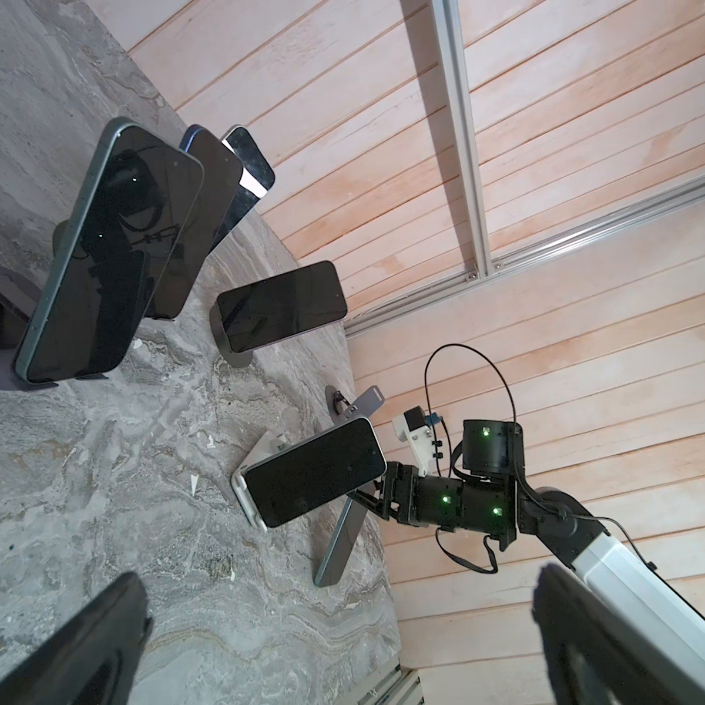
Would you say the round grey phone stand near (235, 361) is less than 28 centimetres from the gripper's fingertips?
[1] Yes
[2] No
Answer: 2
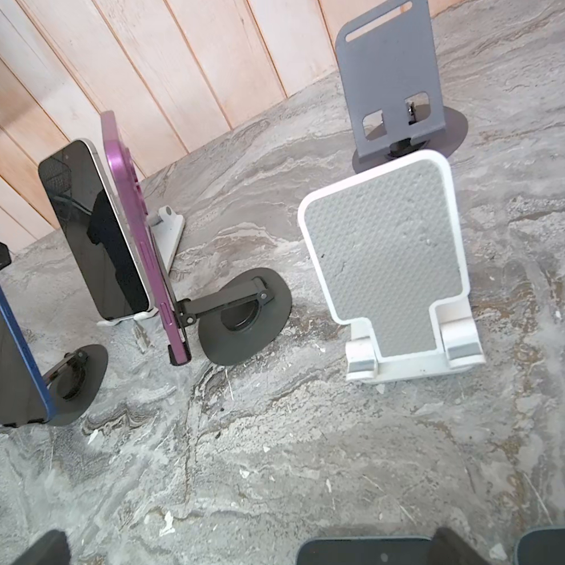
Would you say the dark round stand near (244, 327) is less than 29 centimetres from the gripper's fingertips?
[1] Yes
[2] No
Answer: 1
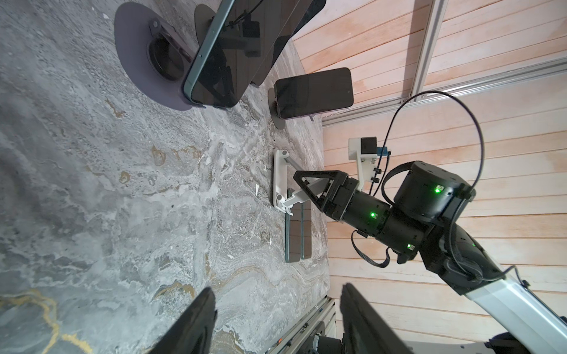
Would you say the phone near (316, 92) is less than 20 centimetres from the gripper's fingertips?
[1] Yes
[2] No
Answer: 2
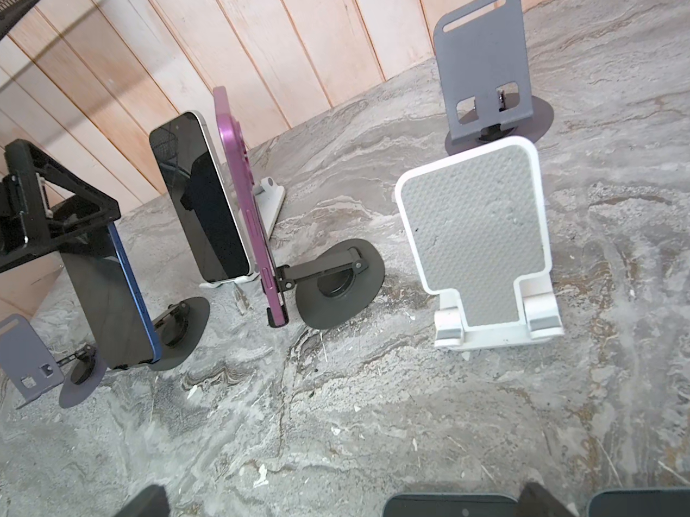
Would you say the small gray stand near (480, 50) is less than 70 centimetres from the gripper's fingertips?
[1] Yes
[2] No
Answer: 1
